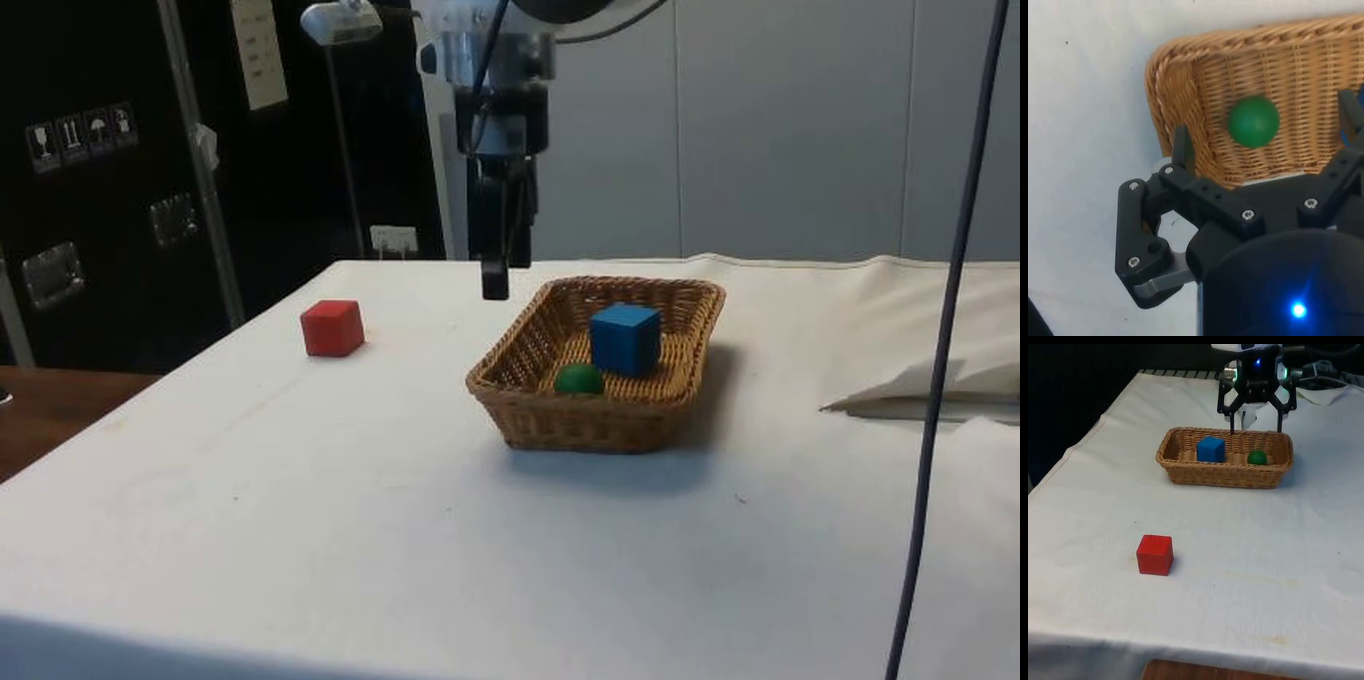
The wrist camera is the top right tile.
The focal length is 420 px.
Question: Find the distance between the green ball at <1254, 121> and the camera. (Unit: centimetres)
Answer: 34.6

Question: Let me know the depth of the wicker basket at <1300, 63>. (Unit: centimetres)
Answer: 34.9

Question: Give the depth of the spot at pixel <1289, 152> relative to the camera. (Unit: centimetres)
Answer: 40.3

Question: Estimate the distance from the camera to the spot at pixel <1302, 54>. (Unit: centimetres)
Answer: 34.5

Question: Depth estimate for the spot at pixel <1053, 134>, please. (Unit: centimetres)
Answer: 42.2

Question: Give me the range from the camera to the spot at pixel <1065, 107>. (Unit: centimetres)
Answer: 40.2

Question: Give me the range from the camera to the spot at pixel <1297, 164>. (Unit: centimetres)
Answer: 41.2

